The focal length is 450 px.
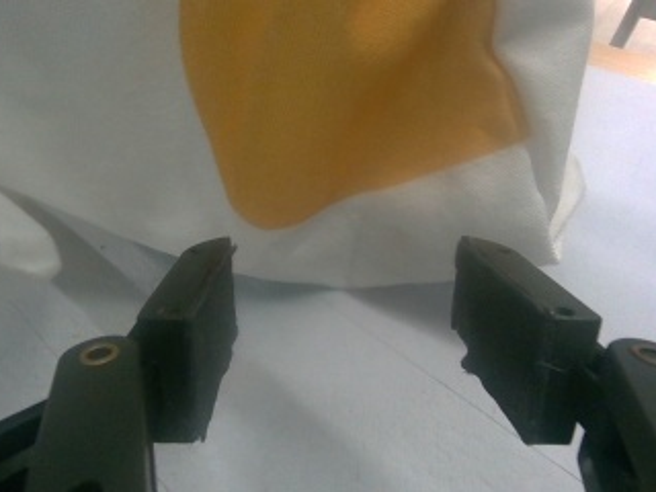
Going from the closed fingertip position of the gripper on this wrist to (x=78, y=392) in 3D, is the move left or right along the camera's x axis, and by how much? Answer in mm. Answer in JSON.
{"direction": "left", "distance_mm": 37}

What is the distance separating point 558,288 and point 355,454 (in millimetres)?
102

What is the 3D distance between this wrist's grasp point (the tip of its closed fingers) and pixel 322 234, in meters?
0.062

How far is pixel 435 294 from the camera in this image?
20.2 cm

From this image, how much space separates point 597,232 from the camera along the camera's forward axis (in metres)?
0.226

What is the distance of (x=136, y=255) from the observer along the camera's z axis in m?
0.209

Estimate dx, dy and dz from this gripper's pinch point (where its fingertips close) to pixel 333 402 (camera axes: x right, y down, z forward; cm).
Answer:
(-0.1, 5.0, 5.3)

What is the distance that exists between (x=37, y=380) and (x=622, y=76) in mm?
407

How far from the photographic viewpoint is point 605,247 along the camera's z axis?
8.65 inches

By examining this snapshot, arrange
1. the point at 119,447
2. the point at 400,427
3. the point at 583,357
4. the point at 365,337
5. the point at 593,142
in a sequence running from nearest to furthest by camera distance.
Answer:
1. the point at 119,447
2. the point at 583,357
3. the point at 400,427
4. the point at 365,337
5. the point at 593,142

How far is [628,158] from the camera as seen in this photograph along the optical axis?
26.6 cm

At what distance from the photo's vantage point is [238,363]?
0.572 feet

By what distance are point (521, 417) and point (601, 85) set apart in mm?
325

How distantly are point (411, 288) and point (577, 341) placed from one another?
0.129 meters

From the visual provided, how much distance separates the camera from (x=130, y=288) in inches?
7.79

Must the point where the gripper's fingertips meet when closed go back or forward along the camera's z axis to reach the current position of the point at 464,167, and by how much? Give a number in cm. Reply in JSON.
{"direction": "forward", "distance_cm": 4.2}

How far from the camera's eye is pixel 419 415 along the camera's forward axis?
0.164 metres

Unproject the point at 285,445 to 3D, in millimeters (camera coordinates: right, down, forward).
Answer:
(-15, 70, 155)

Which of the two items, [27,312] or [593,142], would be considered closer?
[27,312]

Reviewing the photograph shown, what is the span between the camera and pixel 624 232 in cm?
22.7

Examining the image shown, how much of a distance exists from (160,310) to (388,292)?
140mm

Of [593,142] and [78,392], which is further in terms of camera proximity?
[593,142]

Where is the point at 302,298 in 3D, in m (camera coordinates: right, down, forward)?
(-0.012, 0.023, 0.197)

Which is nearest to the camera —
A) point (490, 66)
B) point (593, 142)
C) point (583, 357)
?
point (583, 357)

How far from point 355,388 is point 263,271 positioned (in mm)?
58

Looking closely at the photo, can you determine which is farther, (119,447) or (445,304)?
(445,304)

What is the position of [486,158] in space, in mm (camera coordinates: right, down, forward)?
(53, -29, 152)
